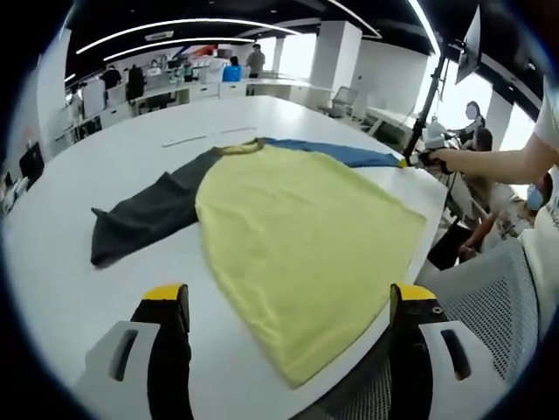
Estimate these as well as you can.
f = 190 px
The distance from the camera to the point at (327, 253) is 23 cm.
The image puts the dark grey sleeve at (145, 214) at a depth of 22 cm.
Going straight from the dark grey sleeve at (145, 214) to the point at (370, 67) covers 516 cm.
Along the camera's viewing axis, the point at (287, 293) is 18 cm out.
